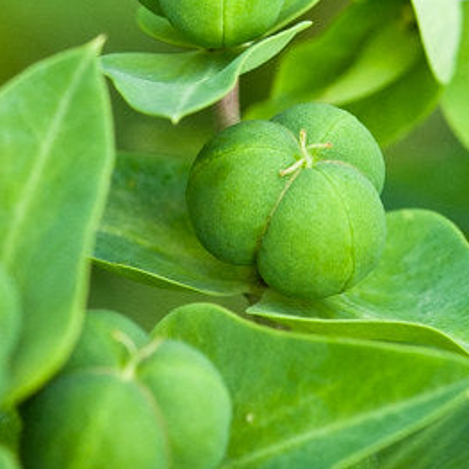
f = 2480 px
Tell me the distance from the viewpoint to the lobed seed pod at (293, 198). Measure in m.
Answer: 0.176 meters
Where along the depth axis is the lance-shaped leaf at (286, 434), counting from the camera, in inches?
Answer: 6.6 inches
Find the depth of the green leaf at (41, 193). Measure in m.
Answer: 0.164 meters
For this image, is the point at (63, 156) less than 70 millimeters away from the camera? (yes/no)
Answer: no
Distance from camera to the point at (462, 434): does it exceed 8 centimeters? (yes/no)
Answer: yes
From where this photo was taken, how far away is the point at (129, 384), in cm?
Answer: 16.0 centimeters
